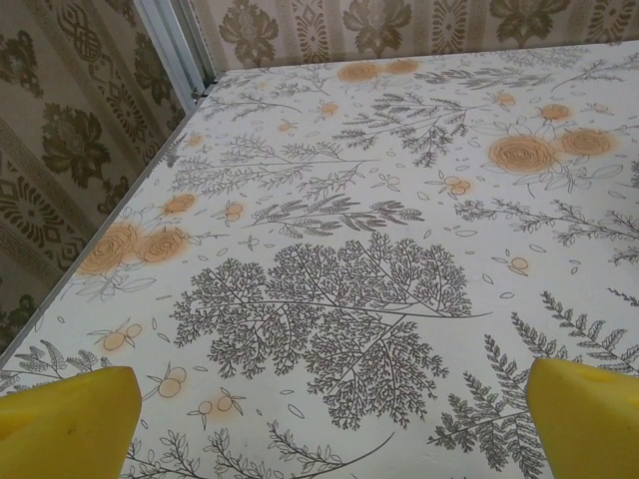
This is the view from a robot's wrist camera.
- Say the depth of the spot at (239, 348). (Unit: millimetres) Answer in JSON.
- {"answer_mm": 191}
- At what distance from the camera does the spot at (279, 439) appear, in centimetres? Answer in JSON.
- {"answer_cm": 16.0}
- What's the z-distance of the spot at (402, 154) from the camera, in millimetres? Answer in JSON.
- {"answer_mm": 272}
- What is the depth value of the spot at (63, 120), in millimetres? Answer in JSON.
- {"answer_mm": 316}
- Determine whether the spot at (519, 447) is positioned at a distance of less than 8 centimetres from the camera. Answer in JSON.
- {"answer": false}
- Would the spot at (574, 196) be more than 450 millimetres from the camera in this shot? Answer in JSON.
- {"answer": false}
